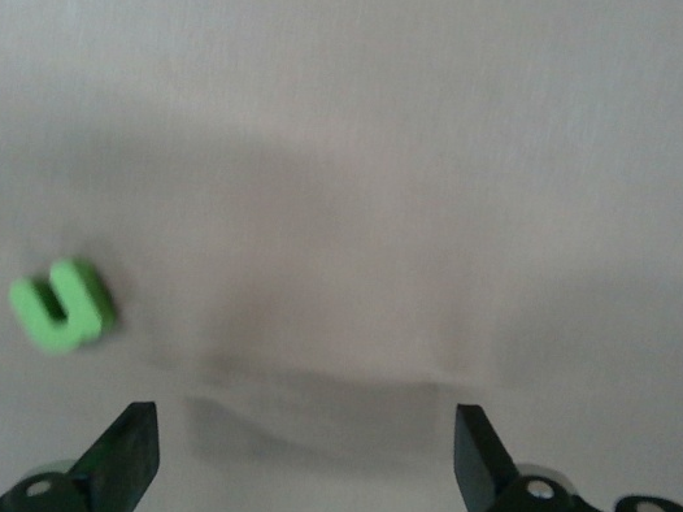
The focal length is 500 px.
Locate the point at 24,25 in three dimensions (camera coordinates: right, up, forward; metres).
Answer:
(-0.091, 0.066, 0.140)

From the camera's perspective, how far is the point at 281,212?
5.87 inches

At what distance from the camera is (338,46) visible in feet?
0.458

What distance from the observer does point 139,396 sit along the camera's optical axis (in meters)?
0.161

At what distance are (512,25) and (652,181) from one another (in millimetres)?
61

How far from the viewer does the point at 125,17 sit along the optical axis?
0.139 meters

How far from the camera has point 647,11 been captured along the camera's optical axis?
0.136 m

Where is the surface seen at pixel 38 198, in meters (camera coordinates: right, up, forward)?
(-0.091, 0.017, 0.150)

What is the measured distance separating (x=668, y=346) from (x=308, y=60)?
138 millimetres

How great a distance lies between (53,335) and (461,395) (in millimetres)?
126

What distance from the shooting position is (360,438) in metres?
0.163

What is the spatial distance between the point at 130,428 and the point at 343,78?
111mm

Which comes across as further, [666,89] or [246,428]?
[246,428]

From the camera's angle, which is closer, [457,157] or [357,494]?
[457,157]

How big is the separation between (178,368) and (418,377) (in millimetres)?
76

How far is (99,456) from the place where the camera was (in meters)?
0.119

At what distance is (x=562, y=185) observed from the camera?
0.480 ft

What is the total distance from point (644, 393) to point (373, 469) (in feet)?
0.291

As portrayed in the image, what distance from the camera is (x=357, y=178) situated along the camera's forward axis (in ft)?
0.482

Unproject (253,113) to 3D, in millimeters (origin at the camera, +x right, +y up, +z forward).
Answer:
(-25, 41, 144)

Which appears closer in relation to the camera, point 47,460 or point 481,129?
point 481,129
